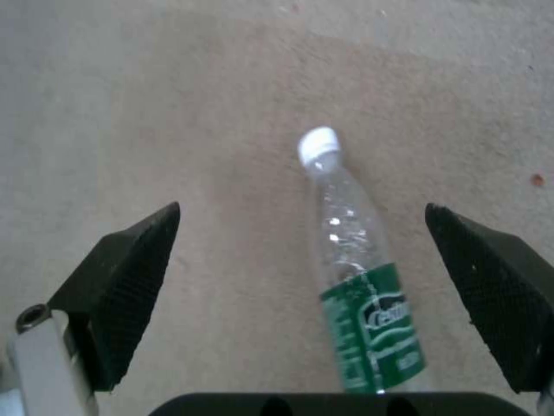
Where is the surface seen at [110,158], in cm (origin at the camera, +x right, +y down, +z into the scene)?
(-16.3, -3.7, 27.2)

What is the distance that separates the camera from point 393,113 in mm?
229

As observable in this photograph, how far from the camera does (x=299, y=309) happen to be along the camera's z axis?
217 millimetres

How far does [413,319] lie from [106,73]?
335 millimetres

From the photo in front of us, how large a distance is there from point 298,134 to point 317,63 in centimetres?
5.2

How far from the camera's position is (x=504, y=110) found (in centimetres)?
21.4

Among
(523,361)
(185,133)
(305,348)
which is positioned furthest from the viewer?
(185,133)

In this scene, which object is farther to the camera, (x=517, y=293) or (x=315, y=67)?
(x=315, y=67)

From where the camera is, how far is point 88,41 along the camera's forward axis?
0.995 feet

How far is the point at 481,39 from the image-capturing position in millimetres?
226

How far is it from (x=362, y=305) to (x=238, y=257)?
0.10 meters

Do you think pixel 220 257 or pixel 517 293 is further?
pixel 220 257

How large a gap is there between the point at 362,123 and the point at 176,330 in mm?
201

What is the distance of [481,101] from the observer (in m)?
0.22

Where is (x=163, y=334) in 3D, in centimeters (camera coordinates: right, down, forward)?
(-9.6, 7.8, 23.4)

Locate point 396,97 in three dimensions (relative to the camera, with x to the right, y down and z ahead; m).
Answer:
(0.098, -0.069, 0.231)

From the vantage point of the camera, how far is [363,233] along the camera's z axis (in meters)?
0.20

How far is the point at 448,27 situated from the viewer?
0.764 feet

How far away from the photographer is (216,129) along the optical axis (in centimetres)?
25.7

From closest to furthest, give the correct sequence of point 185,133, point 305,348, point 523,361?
point 523,361 < point 305,348 < point 185,133

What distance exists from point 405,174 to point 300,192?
0.270ft

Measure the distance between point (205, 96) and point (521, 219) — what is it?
0.870ft

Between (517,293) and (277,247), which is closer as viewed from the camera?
(517,293)
